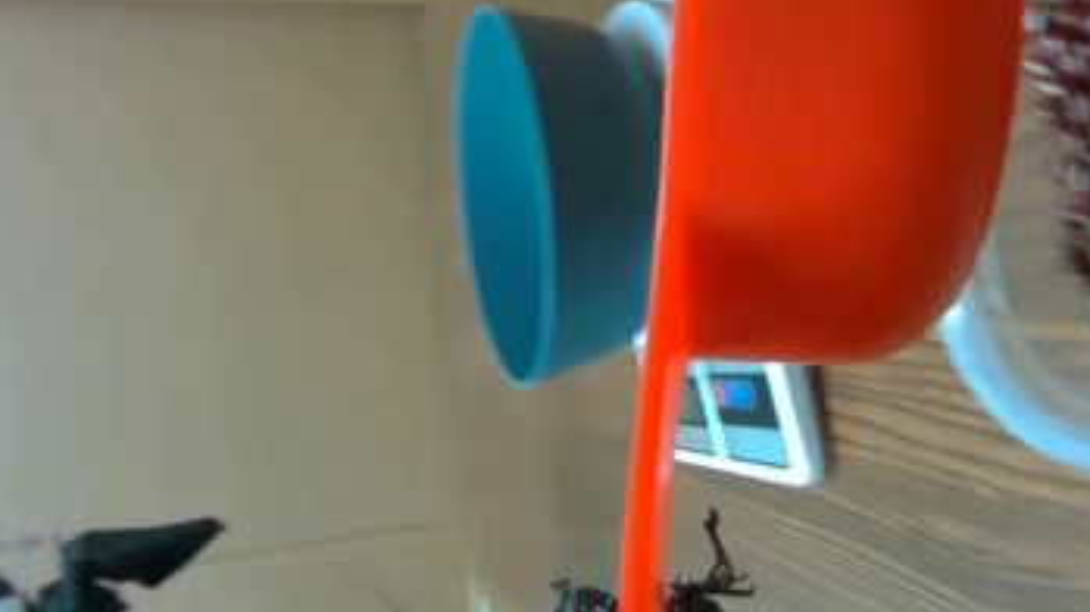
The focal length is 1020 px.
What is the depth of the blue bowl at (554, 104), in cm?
41.0
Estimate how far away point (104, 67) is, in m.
1.06
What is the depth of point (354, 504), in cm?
116.5
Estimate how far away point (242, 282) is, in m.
1.12
